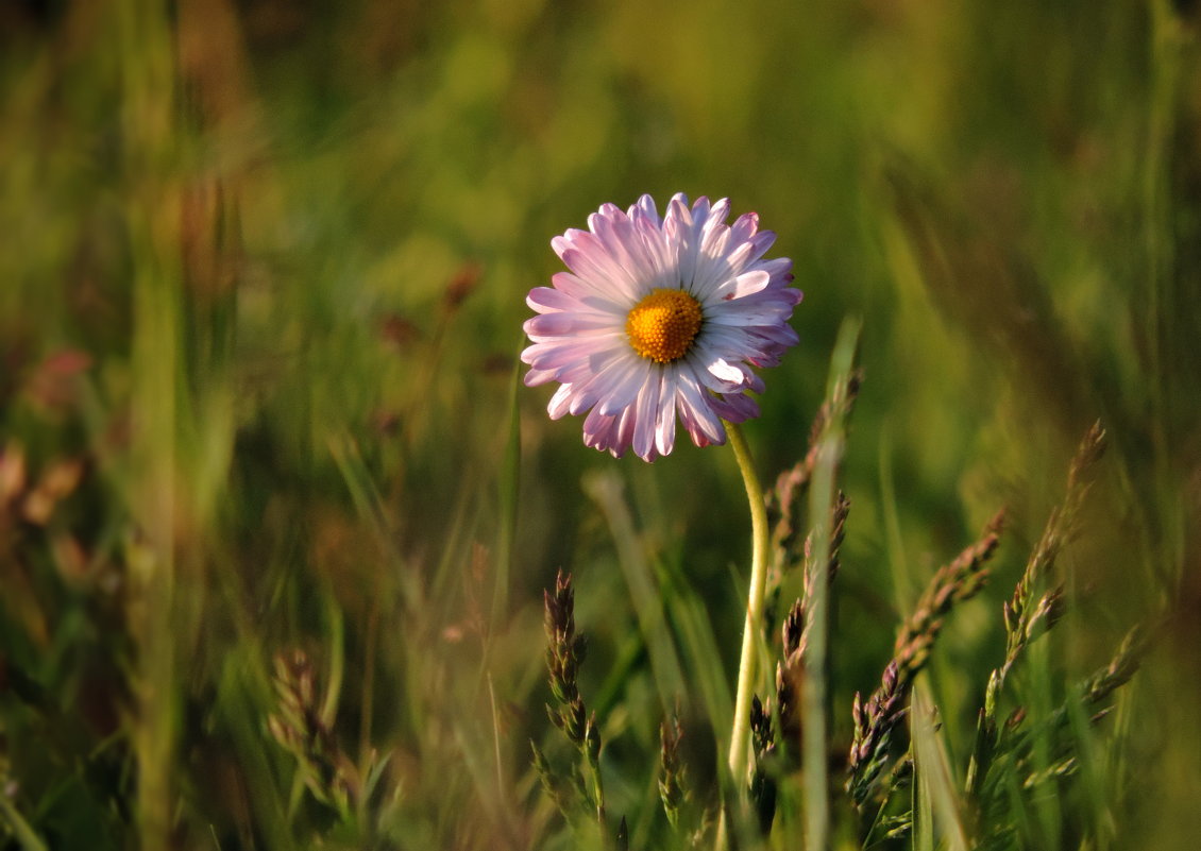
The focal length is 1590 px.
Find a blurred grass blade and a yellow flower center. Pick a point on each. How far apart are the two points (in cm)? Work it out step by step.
Blurred grass blade: at (507, 500), depth: about 15.3 cm
Yellow flower center: at (663, 324), depth: about 15.1 cm
Gap in the image plane: about 2.3 cm
Depth gap = 15.3 - 15.1 = 0.2 cm
Distance = sqrt(gap in the image plane^2 + depth gap^2) = sqrt(2.3^2 + 0.2^2) = 2.3 cm
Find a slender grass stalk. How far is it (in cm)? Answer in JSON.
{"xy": [819, 589], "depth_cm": 13.7}
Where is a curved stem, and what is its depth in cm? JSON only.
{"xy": [751, 613], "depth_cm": 14.4}
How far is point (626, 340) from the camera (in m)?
0.154
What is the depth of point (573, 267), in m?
0.152
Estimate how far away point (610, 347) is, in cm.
15.3
